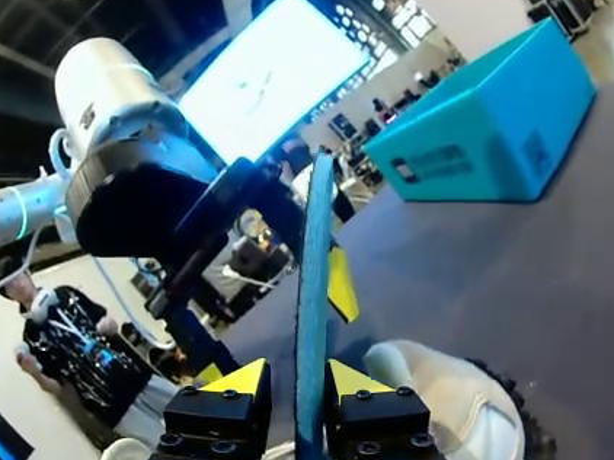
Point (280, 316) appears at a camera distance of 61.5 centimetres.
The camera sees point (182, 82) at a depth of 533.2 centimetres.
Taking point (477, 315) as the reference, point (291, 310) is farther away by 36.0 centimetres.
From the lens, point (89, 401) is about 94.8 centimetres away.
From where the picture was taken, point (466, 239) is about 33.9 centimetres away.
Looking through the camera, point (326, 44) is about 143.1 centimetres away.
